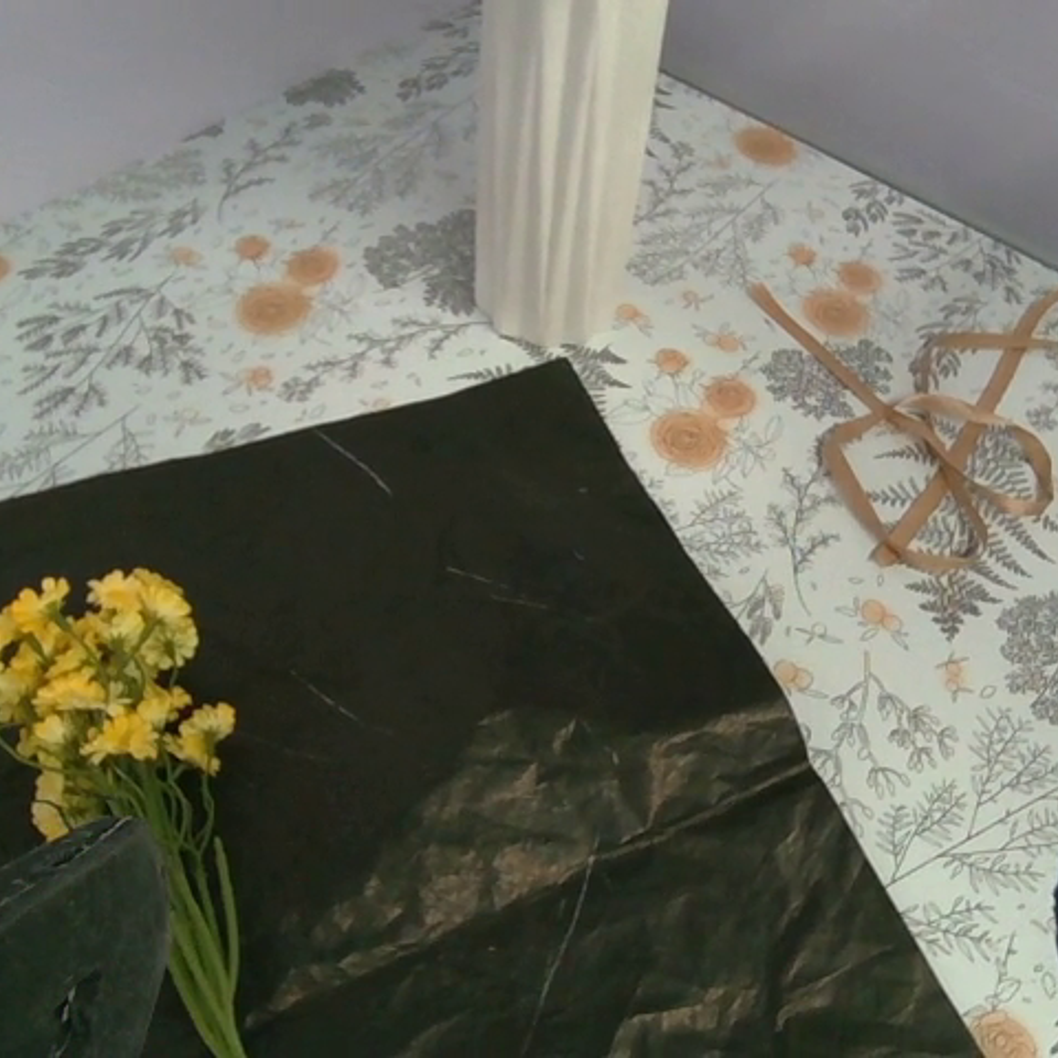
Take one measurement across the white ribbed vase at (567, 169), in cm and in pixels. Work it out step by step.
Physical span ≈ 7.9 cm
Opposite edges: (478, 163), (639, 175)
Span in the image = √((639 - 478)² + (175 - 163)²) = 161 px
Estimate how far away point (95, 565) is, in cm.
41.5
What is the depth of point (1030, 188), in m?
0.682
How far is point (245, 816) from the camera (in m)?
0.358
